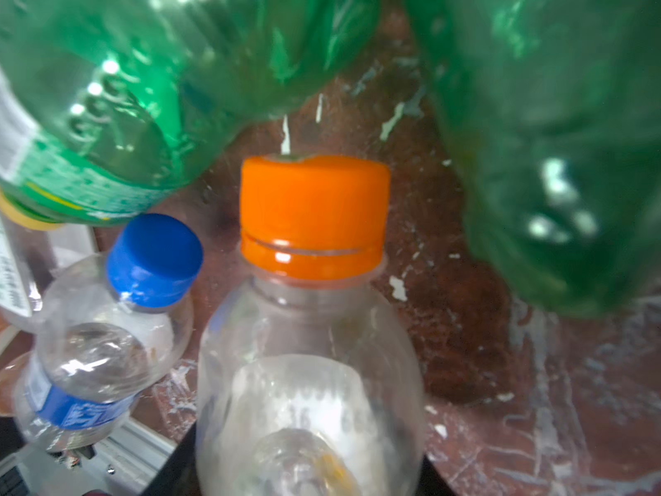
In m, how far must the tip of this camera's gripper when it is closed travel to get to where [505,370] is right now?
0.070

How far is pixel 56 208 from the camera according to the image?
0.233ft

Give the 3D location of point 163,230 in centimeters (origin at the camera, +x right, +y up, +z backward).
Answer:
(-6.1, 0.6, -9.4)

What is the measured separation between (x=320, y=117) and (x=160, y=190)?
55 mm

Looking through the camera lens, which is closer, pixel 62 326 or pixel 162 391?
pixel 62 326

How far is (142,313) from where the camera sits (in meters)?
0.099

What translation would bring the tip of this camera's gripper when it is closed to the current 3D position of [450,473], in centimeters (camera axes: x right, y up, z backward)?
(6.0, -3.1, -2.3)

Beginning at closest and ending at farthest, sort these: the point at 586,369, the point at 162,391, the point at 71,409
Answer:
the point at 586,369
the point at 71,409
the point at 162,391

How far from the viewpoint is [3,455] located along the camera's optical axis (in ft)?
0.777

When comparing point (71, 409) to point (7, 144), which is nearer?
point (7, 144)

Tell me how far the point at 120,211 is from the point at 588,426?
0.503 feet

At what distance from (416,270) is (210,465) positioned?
0.078 meters

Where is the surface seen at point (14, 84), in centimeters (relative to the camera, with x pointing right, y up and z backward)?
(-6.9, 3.4, -5.2)

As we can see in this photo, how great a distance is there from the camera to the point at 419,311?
0.331 feet

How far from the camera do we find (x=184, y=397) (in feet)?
0.563

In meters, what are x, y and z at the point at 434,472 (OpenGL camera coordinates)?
(0.023, -0.048, -0.067)

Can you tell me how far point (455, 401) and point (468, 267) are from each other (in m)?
0.048

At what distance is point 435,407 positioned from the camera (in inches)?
4.31

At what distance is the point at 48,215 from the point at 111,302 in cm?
3.5

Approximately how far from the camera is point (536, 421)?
0.098 meters

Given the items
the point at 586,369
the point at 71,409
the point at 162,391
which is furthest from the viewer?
the point at 162,391

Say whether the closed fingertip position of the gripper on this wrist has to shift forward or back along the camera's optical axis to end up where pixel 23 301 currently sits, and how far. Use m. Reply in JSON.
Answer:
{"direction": "forward", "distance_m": 0.035}

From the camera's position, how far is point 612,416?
0.297 feet

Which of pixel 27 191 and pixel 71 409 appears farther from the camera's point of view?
pixel 71 409

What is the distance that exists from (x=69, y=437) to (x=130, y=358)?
76 millimetres

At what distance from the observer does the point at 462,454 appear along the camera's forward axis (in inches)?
4.39

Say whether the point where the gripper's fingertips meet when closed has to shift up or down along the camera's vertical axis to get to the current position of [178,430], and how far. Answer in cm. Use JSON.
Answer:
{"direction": "down", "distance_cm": 7.2}
